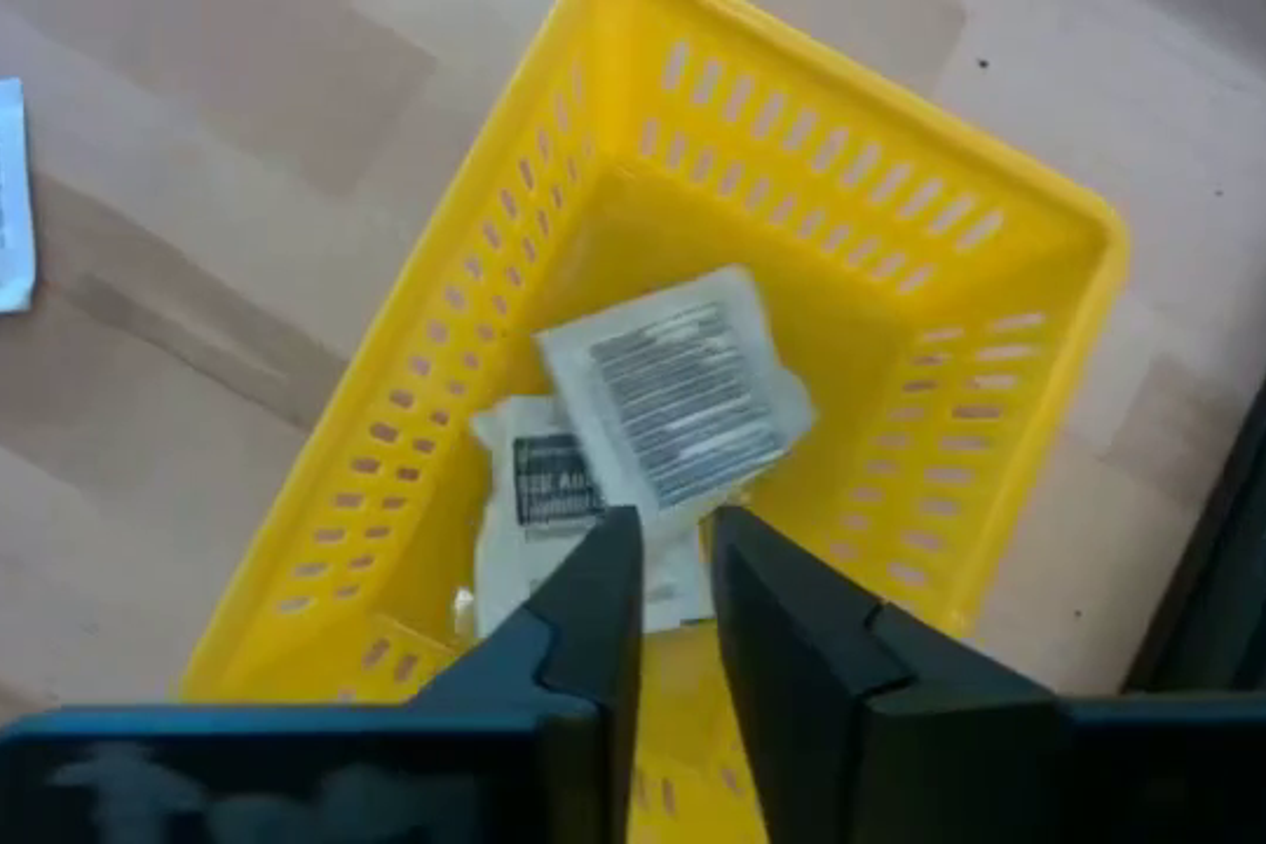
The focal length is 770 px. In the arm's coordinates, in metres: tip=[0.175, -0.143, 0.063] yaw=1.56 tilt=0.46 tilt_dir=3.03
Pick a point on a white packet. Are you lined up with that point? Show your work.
White packet: pixel (688, 406)
Where the gripper would land: (656, 529)
Offset right in the image ≈ 0.008 m
Offset up in the image ≈ 0.027 m
Image right, in the arm's axes = (cos(yaw), sin(yaw)) = (cos(1.56), sin(1.56)) = (0.011, 1.000)
Image up, in the arm's axes = (-sin(yaw), cos(yaw)) = (-1.000, 0.011)
Move = offset right × image right + offset up × image up = 0.008 × (0.011, 1.000) + 0.027 × (-1.000, 0.011) = (-0.027, 0.008) m
Goal = tip + move = (0.175, -0.143) + (-0.027, 0.008) = (0.148, -0.135) m
Distance to move = √((-0.027)² + 0.008²) = 0.028 m
Lined up (within 0.02 m)? 0.028 ≥ 0.02, so no
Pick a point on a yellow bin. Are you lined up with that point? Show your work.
Yellow bin: pixel (695, 148)
Where the gripper would land: (656, 529)
Offset right in the image ≈ 0.009 m
Offset up in the image ≈ 0.084 m
Image right, in the arm's axes = (cos(yaw), sin(yaw)) = (cos(1.56), sin(1.56)) = (0.011, 1.000)
Image up, in the arm's axes = (-sin(yaw), cos(yaw)) = (-1.000, 0.011)
Move = offset right × image right + offset up × image up = 0.009 × (0.011, 1.000) + 0.084 × (-1.000, 0.011) = (-0.084, 0.010) m
Goal = tip + move = (0.175, -0.143) + (-0.084, 0.010) = (0.091, -0.133) m
Distance to move = √((-0.084)² + 0.010²) = 0.085 m
Lined up (within 0.02 m)? 0.085 ≥ 0.02, so no
